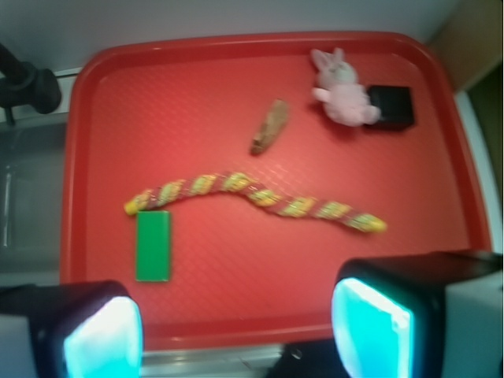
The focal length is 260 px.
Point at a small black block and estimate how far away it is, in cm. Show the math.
Pixel: (390, 108)
Endpoints: (388, 85), (393, 130)
Size in the image = √((393 - 388)² + (130 - 85)²) = 45 px
Actual size ≈ 4.5 cm
Distance = focal length × actual size / size in the image = 260 × 4.5 / 45 = 26.0 cm
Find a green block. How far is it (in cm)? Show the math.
Pixel: (153, 246)
Endpoints: (152, 281), (153, 211)
Size in the image = √((153 - 152)² + (281 - 211)²) = 70 px
Actual size ≈ 6.0 cm
Distance = focal length × actual size / size in the image = 260 × 6.0 / 70 = 22.3 cm
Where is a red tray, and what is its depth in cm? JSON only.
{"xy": [205, 95], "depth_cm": 26.5}
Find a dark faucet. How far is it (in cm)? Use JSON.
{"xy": [27, 82], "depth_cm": 24.7}
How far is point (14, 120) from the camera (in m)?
0.27
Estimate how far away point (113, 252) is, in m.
0.24
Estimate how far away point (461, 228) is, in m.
0.24
